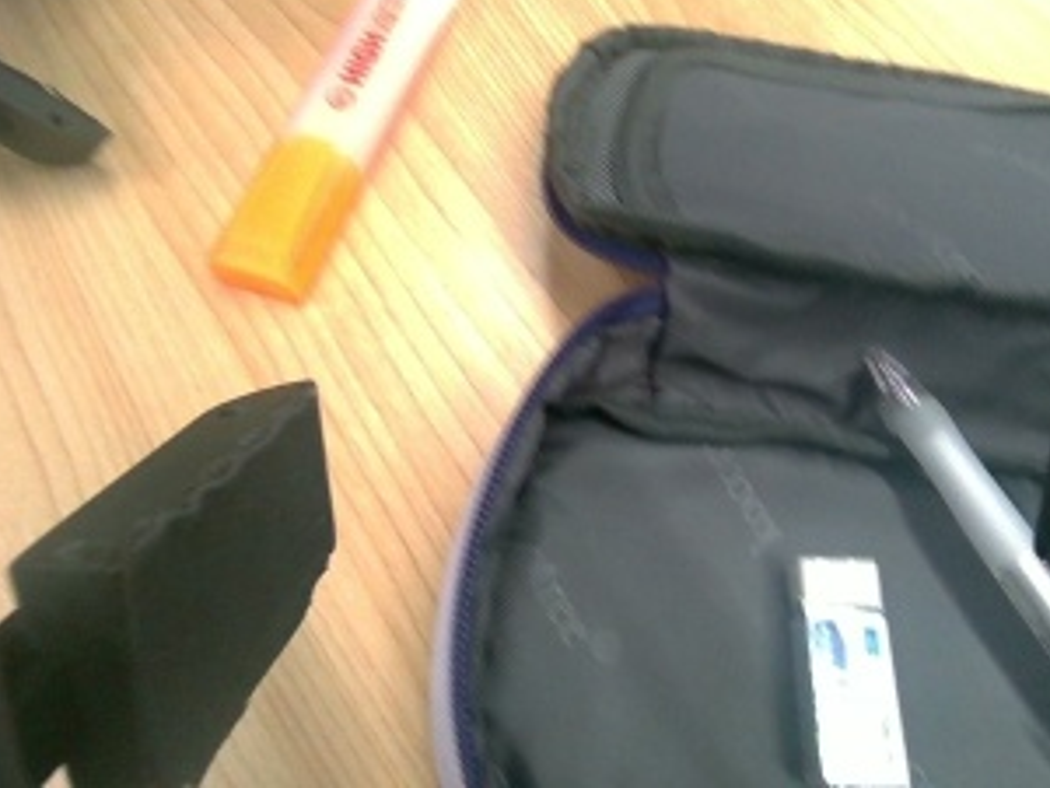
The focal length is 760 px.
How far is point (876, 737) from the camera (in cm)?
14.5
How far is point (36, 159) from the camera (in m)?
0.195
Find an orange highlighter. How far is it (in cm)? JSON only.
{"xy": [292, 211], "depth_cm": 18.8}
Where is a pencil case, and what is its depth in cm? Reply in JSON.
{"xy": [1041, 239], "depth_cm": 17.4}
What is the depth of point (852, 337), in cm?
17.5
